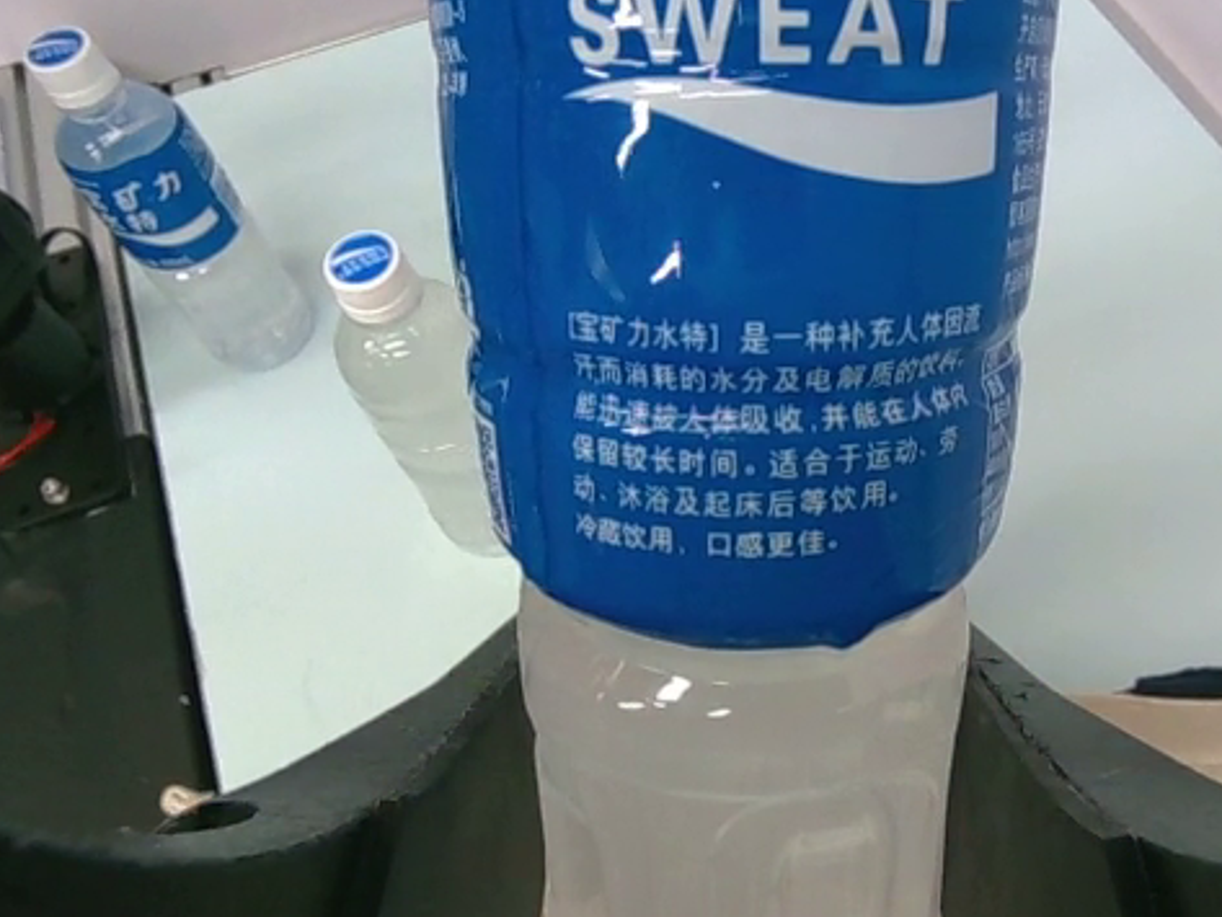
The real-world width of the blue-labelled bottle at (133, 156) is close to 6.2 cm.
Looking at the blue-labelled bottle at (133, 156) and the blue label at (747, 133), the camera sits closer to the blue label.
